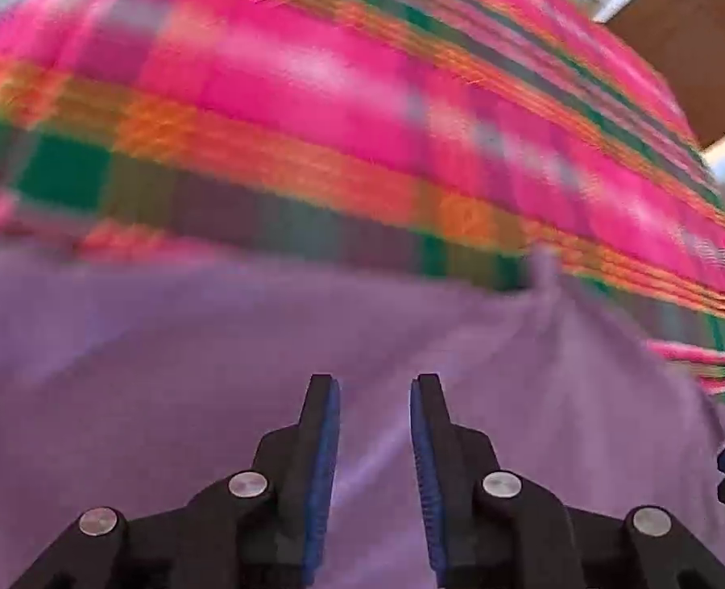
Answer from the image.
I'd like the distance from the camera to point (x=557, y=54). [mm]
413 millimeters or so.
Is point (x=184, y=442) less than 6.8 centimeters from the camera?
No
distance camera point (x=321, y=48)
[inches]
About 9.6 inches.
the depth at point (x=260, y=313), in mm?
Around 156 millimeters.
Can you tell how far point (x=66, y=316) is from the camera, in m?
Approximately 0.121 meters.
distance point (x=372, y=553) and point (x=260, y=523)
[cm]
They're about 8.4 centimeters apart.
